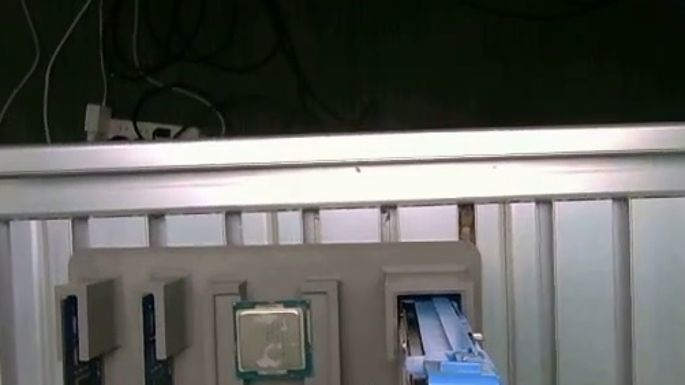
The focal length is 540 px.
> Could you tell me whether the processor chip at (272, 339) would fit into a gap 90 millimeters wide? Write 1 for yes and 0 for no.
1
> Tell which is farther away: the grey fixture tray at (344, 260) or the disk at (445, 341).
grey fixture tray
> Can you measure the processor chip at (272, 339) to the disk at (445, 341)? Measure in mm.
112
